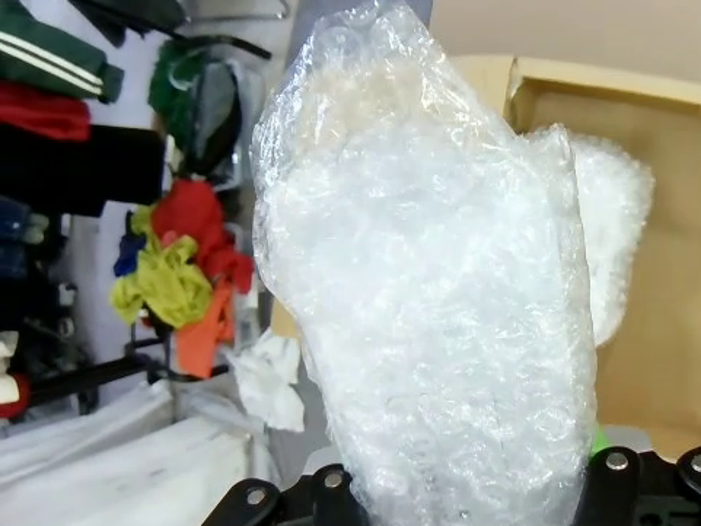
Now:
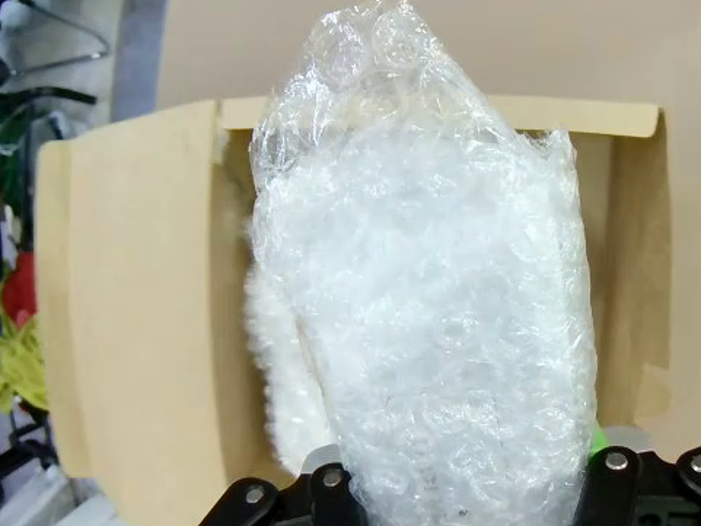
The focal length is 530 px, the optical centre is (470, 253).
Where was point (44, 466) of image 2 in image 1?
[150, 381]
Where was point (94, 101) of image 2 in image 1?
[269, 56]
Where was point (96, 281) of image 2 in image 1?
hidden
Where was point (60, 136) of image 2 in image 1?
[235, 82]
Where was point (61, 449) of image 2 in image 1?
[278, 308]
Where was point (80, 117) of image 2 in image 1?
[255, 68]
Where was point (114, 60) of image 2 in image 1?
[292, 22]
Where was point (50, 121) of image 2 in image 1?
[226, 67]
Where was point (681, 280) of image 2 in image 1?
out of view
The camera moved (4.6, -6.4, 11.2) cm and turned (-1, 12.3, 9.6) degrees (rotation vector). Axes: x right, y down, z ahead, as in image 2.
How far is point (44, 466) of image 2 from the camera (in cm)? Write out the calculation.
In image 1: (150, 381)
Lens distortion: too large to triangulate
Depth ≈ 125.4 cm
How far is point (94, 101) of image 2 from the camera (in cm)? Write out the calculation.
In image 1: (269, 56)
Lens distortion: too large to triangulate
Depth ≈ 119.3 cm
